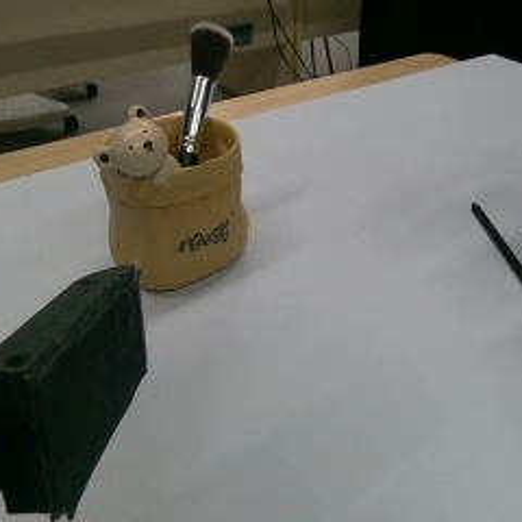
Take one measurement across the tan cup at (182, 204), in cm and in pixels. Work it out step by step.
Actual size ≈ 7.1 cm
Opposite edges: (112, 214), (239, 197)
Apparent size = √((239 - 112)² + (214 - 197)²) = 128 px
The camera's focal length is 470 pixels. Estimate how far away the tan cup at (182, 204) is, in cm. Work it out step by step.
Distance from the camera = focal length · actual size / apparent size = 470 · 7.1 / 128 = 26.1 cm
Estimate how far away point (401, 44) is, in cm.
148.4
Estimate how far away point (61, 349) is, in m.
0.068
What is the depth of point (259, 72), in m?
1.893
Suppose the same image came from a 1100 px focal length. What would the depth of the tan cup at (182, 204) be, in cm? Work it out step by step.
Distance from the camera = focal length · actual size / apparent size = 1100 · 7.1 / 128 = 61.0 cm
